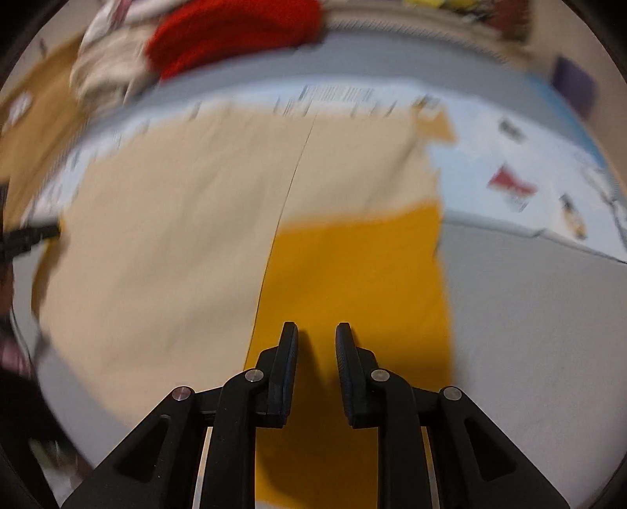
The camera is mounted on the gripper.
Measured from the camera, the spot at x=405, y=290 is 6.6 inches away.
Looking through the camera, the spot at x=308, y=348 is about 6.2 inches away.
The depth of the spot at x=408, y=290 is 6.5 inches.
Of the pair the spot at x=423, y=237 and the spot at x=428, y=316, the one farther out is the spot at x=423, y=237.
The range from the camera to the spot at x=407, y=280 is 6.7 inches.
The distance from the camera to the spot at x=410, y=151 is 9.3 inches.
